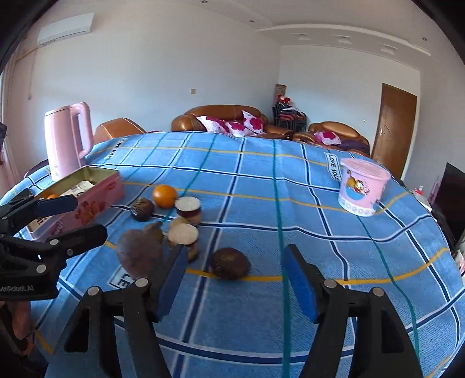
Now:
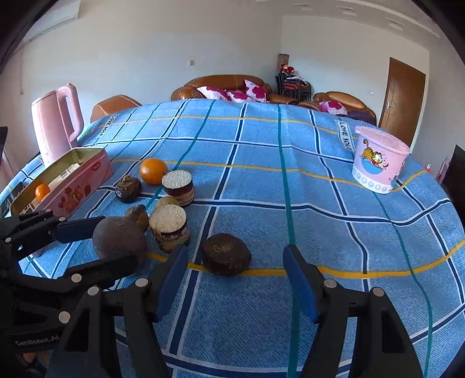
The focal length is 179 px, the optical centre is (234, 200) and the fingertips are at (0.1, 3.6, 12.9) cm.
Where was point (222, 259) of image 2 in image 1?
[227, 267]
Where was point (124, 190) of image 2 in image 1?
[140, 210]
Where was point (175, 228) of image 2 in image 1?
[189, 241]
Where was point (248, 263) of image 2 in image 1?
[248, 271]
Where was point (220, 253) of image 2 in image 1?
[226, 261]
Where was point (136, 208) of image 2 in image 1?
[154, 224]
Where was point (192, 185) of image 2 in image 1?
[200, 209]
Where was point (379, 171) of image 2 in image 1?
[361, 197]
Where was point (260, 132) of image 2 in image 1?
[257, 165]
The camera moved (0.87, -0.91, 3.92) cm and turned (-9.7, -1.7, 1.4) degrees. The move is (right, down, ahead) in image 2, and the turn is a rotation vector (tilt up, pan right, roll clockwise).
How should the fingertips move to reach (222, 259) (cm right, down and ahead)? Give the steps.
Same point in image 1: (227, 267)
Lens distortion: small
Corrected for the turn = (227, 267) rotated by (9.7, 1.7, -1.4) degrees = (234, 234)
Disparity in y = 234 - 259 = -25 px
Pixels from centre = 234 - 200 = 34 px
Depth = (focal length * move down - pixels from centre * move ahead) / disparity = (179 * (-0.91) - 34 * 3.92) / (-25) = (-162.89 - 133.28) / (-25) = -296.17 / (-25) = 11.8 cm
Right of the camera ≈ -0.8 cm
Down from the camera ≈ 4.1 cm
From the fingertips = (right, down, depth) - fingertips = (-0.8, 4.1, 11.8) - (0.1, 3.6, 12.9) = (-0.9, 0.5, -1.1) cm
Would closing now pinch that exact spot? yes
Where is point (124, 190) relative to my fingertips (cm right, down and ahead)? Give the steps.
Same point in image 1: (140, 210)
Lens distortion: too large to triangulate
Depth ≈ 18.4 cm
Right of the camera ≈ -13.2 cm
Down from the camera ≈ -1.2 cm
From the fingertips = (right, down, depth) - fingertips = (-13.2, -1.2, 18.4) - (0.1, 3.6, 12.9) = (-13.3, -4.8, 5.5) cm
Would closing now pinch that exact spot? no
